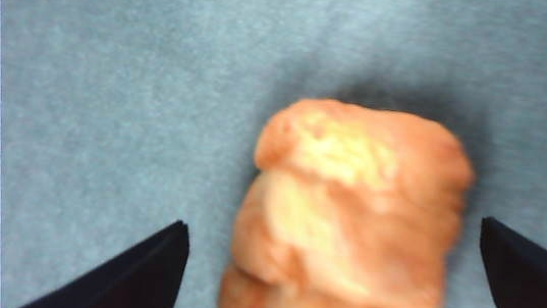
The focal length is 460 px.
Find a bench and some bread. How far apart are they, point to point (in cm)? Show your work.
Bench: at (154, 34), depth ≈ 15.8 cm
Bread: at (346, 238), depth ≈ 10.3 cm
Gap in the image plane ≈ 8.6 cm
Depth gap = 15.8 − 10.3 = 5.5 cm
Straight-line distance = √(gap in the image plane² + depth gap²) = √(8.6² + 5.5²) = 10.2 cm
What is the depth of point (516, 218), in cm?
14.0
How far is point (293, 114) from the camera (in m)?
0.118
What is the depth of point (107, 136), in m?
0.156
